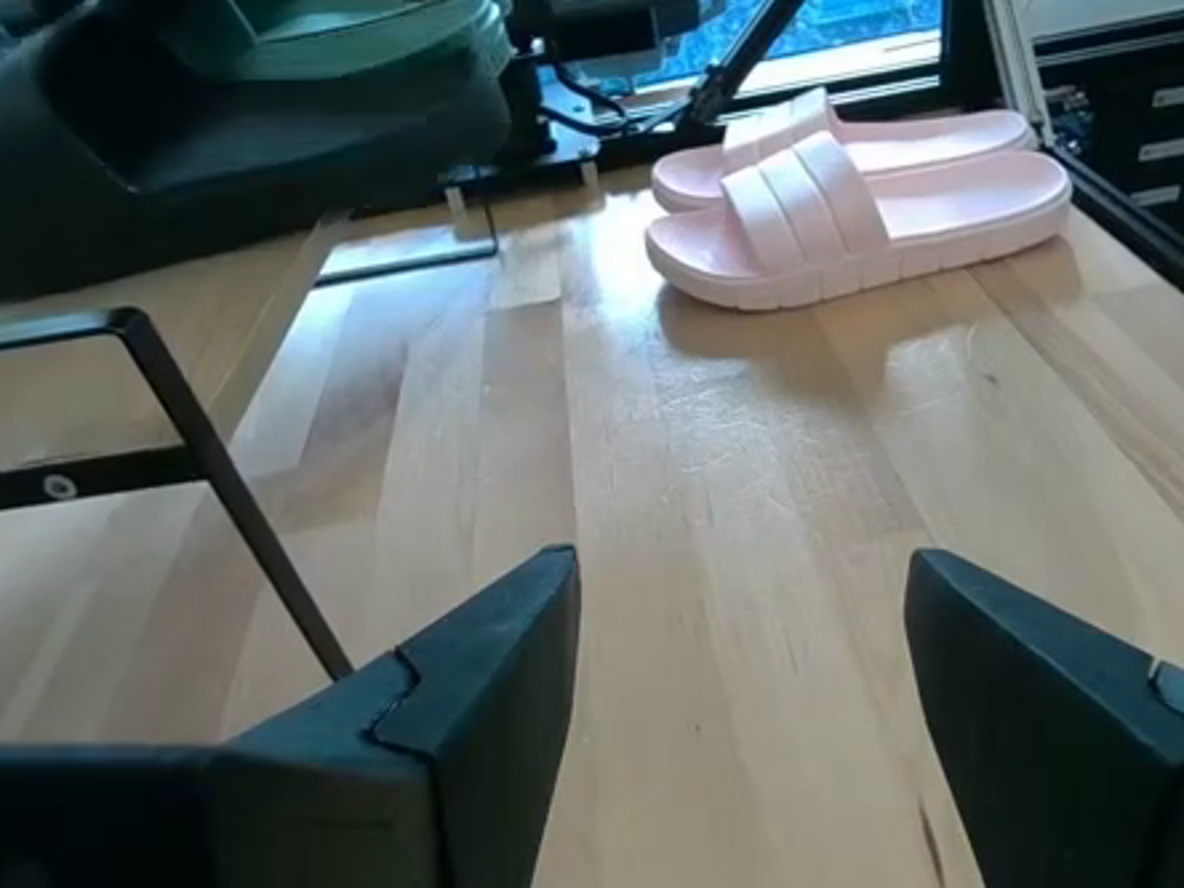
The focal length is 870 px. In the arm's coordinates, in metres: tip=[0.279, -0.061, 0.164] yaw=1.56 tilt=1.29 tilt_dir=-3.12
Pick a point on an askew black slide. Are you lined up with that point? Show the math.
Askew black slide: at (84, 166)
Going straight down, the gripper lands: below the picture
Offset right in the picture ~ -0.193 m
Offset up in the picture ~ 0.190 m
Picture right, in the arm's axes = (cos(yaw), sin(yaw)) = (cos(1.56), sin(1.56)) = (0.011, 1.000)
Picture up, in the arm's axes = (-sin(yaw), cos(yaw)) = (-1.000, 0.011)
Move = offset right * picture right + offset up * picture up = -0.193 * (0.011, 1.000) + 0.190 * (-1.000, 0.011) = (-0.192, -0.191) m
Target = tip + move = (0.279, -0.061) + (-0.192, -0.191) = (0.087, -0.252) m
Distance to move = sqrt((-0.192)**2 + (-0.191)**2) = 0.271 m
Lined up (within 0.02 m)? 0.271 >= 0.02, so no
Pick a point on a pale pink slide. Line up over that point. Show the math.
Pale pink slide: at (825, 230)
Going straight down, the gripper lands: below the picture
Offset right in the picture ~ 0.061 m
Offset up in the picture ~ 0.380 m
Picture right, in the arm's axes = (cos(yaw), sin(yaw)) = (cos(1.56), sin(1.56)) = (0.011, 1.000)
Picture up, in the arm's axes = (-sin(yaw), cos(yaw)) = (-1.000, 0.011)
Move = offset right * picture right + offset up * picture up = 0.061 * (0.011, 1.000) + 0.380 * (-1.000, 0.011) = (-0.379, 0.065) m
Target = tip + move = (0.279, -0.061) + (-0.379, 0.065) = (-0.100, 0.004) m
Distance to move = sqrt((-0.379)**2 + 0.065**2) = 0.385 m
Lined up before the move (within 0.02 m)? 0.385 >= 0.02, so no
